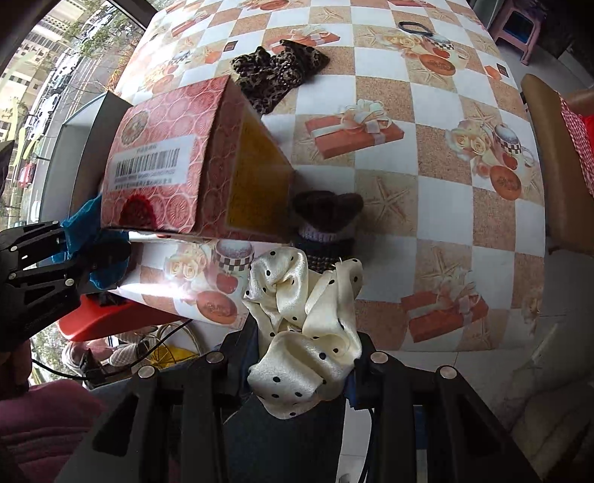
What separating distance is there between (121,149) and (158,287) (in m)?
0.21

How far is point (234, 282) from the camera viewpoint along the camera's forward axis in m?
0.23

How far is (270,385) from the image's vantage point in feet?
0.23

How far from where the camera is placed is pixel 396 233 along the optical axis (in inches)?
8.17

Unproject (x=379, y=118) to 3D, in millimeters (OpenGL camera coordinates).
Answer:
(88, 133, -214)

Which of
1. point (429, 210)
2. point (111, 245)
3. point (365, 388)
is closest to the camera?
point (365, 388)

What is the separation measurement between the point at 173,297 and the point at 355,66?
0.36 m

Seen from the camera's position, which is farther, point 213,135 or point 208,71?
point 208,71

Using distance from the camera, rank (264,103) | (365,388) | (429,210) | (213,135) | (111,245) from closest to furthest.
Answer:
(365,388) < (213,135) < (111,245) < (429,210) < (264,103)

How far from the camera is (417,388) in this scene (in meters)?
0.06

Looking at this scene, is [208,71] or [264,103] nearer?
[264,103]

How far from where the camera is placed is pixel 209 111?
0.273 feet

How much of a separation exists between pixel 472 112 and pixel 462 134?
1.67 inches

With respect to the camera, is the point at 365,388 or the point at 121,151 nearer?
the point at 365,388

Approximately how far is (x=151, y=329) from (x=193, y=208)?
3.448 feet

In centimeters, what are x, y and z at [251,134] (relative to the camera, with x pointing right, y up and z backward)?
(-2.5, 6.0, -11.8)

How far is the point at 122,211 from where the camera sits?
3.64 inches

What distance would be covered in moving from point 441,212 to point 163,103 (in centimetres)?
24.2

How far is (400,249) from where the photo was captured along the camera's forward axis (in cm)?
20.6

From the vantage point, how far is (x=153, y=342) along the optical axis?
33.27 inches

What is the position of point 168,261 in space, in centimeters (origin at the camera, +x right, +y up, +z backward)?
(-15.9, -2.3, -25.5)

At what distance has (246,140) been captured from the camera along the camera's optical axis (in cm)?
11.3

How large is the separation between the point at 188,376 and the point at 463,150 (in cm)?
29.4
